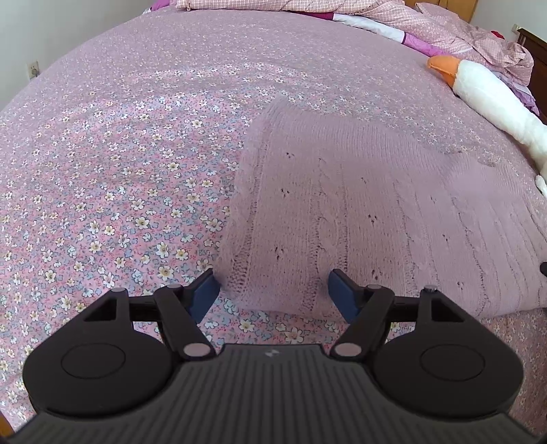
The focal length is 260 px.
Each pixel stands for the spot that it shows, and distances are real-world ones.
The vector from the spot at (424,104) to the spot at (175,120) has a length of 0.421 m.
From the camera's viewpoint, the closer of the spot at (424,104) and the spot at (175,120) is the spot at (175,120).
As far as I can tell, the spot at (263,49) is 0.414 m from the camera.
